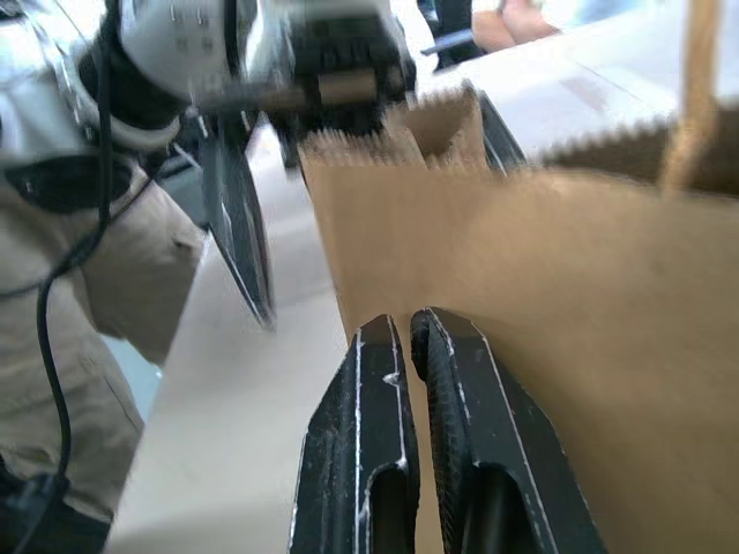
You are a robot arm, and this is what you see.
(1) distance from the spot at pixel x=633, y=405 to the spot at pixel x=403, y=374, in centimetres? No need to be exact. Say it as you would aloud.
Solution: four centimetres
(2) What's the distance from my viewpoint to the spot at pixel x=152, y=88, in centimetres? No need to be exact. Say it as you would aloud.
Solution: twenty-two centimetres
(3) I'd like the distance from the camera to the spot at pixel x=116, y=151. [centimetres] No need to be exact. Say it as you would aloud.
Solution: twenty-five centimetres
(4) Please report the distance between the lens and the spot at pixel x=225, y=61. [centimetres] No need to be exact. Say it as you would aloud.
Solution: twenty centimetres
